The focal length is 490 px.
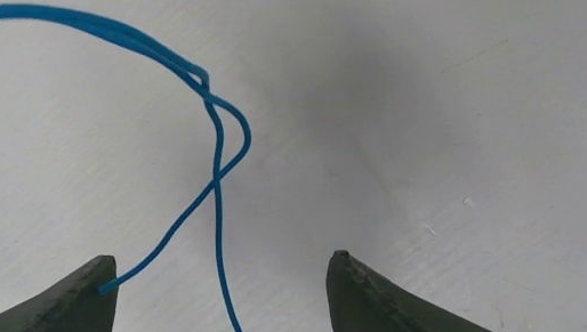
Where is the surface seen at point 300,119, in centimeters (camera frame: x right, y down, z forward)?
(0.2, -1.8, 19.7)

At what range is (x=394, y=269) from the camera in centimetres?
19.9

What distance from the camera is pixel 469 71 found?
19.1 cm

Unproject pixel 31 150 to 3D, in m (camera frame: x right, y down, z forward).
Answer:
(-0.115, -0.008, 0.204)

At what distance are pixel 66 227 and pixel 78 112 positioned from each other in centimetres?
5.1

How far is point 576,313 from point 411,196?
0.244ft

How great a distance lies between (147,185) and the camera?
0.664ft

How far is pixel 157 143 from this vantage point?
0.201 meters

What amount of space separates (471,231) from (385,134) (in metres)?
0.049

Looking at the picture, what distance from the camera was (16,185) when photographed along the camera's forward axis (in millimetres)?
206

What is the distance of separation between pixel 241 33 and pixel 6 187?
0.125 meters

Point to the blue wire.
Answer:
[217,179]

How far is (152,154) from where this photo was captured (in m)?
0.201

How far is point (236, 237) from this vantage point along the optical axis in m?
0.202

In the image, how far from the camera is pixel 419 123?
19.4 centimetres
